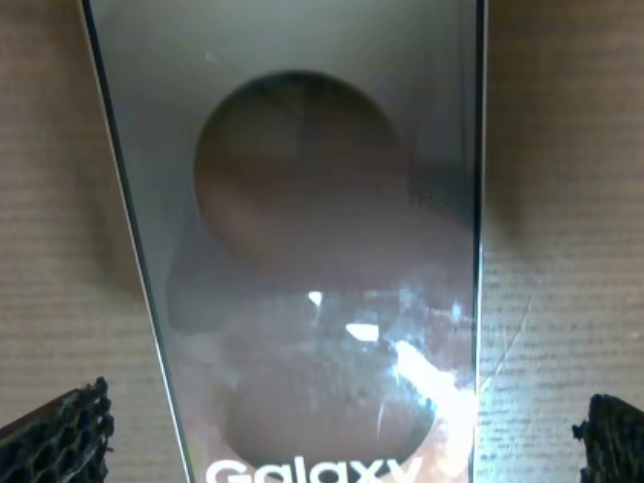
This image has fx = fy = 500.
Input: Find: distance between gripper tips and the phone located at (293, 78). Measure in inches. Roughly is fine. Don't use digits.
Output: three inches
